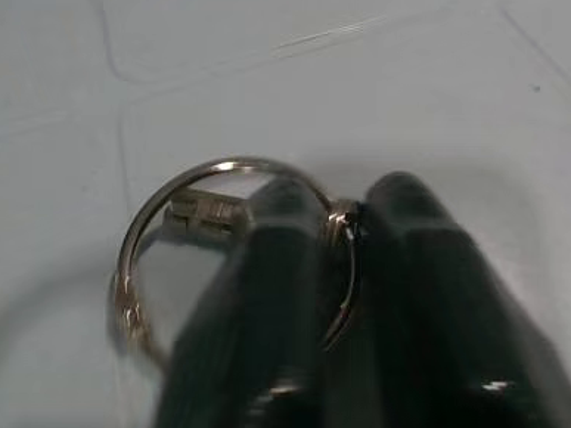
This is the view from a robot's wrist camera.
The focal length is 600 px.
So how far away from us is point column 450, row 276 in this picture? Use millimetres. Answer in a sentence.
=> Relative to the camera, point column 450, row 276 sits at a depth of 73 millimetres.
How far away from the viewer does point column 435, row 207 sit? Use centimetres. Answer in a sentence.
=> The range from the camera to point column 435, row 207 is 10.2 centimetres.
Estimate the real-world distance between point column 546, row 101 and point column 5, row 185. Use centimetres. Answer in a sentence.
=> Between point column 546, row 101 and point column 5, row 185, the distance is 11.9 centimetres.
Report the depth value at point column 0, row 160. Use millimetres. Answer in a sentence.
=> The camera sees point column 0, row 160 at a depth of 125 millimetres.
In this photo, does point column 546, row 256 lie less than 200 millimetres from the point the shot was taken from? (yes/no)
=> yes
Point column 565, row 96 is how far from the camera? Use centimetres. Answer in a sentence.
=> The range from the camera to point column 565, row 96 is 13.9 centimetres.
